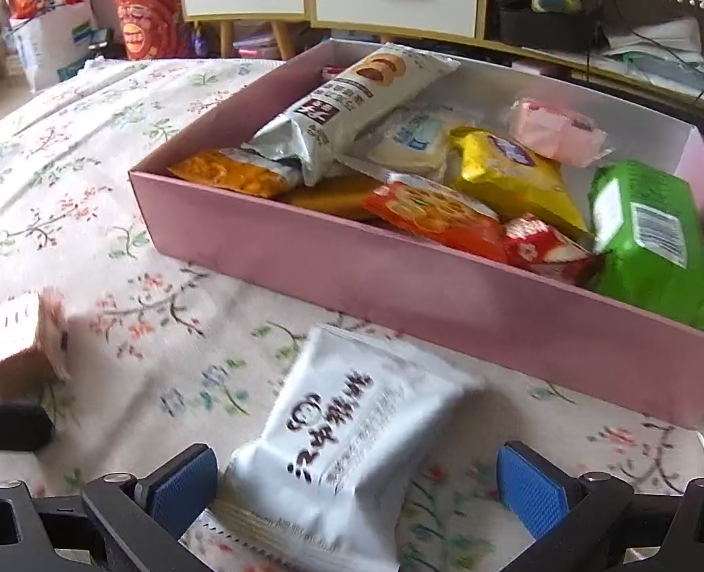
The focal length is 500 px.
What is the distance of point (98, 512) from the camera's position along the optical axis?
0.233 feet

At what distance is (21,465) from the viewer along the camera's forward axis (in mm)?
145

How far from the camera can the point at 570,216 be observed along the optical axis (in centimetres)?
19.9

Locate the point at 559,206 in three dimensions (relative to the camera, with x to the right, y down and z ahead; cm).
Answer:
(8.8, -3.5, 20.1)

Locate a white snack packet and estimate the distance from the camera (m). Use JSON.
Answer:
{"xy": [357, 423], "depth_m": 0.129}

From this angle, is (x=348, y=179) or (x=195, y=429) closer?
(x=195, y=429)

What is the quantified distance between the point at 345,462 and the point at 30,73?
6.421ft

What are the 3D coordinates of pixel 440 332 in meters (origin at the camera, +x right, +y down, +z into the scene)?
(0.032, 0.017, 0.181)

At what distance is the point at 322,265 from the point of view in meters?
0.184

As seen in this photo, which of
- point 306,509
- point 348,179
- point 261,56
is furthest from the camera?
point 261,56

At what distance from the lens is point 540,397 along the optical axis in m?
0.167

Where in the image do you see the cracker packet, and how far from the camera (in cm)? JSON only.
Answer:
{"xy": [13, 342], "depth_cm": 15.7}

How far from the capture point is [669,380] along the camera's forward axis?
0.145 meters

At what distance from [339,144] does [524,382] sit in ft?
0.456

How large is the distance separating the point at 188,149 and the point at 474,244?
5.58 inches

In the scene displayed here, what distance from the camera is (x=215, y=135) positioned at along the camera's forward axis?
23.9 cm

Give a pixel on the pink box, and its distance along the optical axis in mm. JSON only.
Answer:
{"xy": [424, 295], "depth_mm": 172}

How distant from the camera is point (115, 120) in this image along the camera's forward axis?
348 mm

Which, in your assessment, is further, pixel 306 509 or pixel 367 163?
pixel 367 163

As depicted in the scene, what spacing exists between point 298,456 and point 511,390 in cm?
8.5
